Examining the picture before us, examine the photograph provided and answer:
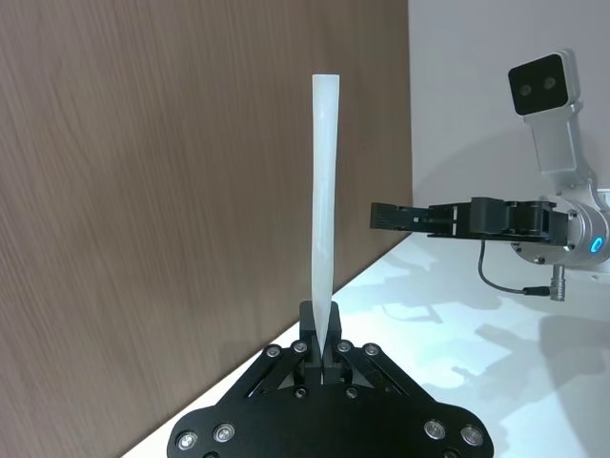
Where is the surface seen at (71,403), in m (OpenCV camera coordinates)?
(-0.221, 0.164, 0.354)

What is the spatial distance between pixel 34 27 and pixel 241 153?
22.9 centimetres

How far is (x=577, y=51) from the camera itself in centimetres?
59.5

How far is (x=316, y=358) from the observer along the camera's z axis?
15.6 cm

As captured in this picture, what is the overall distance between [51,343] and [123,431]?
0.136 meters

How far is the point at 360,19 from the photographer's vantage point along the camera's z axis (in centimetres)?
61.1

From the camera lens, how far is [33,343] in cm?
32.1

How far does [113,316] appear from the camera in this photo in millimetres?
372

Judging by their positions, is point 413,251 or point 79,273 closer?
point 79,273

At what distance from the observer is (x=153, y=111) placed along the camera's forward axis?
37.2 cm

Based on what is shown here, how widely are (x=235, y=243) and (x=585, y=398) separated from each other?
0.429 meters

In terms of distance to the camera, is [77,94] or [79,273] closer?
[77,94]

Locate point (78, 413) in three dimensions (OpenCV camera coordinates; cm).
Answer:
(-21.9, 17.7, 36.0)

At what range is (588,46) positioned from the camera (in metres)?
0.585

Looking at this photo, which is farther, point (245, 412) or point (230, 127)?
point (230, 127)

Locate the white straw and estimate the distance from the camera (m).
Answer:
(321, 239), 0.157 m

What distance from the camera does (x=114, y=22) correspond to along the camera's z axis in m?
0.331

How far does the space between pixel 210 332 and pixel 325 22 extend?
46.4 centimetres
